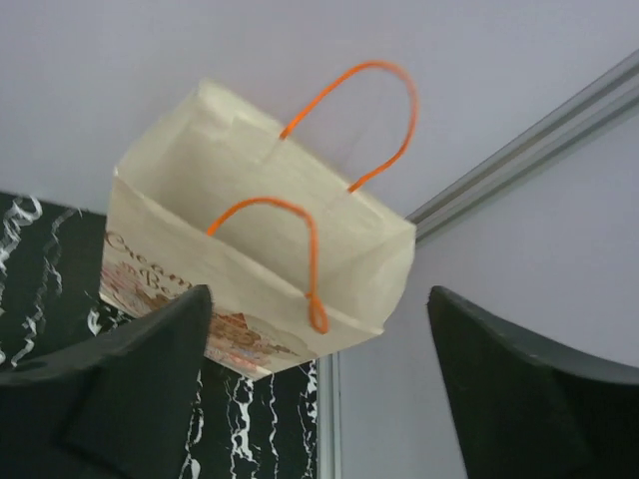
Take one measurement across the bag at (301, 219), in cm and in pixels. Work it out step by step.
True size ≈ 23.8 cm
Edges: (107, 216), (410, 222)
Size in the image = sqrt((410 - 107)^2 + (222 - 216)^2) = 303 px
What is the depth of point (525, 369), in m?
0.079
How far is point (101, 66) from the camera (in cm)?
30.3
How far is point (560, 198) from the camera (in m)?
0.344
